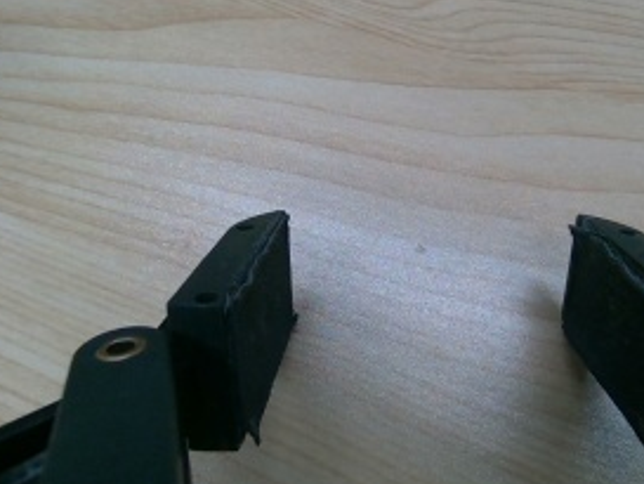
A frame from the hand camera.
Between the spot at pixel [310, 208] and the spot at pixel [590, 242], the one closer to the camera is the spot at pixel [590, 242].
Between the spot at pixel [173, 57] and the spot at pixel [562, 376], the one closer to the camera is the spot at pixel [562, 376].
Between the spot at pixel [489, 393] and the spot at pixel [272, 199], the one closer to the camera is the spot at pixel [489, 393].
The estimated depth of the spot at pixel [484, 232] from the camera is 0.11 metres.
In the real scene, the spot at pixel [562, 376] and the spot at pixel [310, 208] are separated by 0.07 metres, point to point.
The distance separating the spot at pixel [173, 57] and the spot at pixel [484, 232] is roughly 0.10 metres.
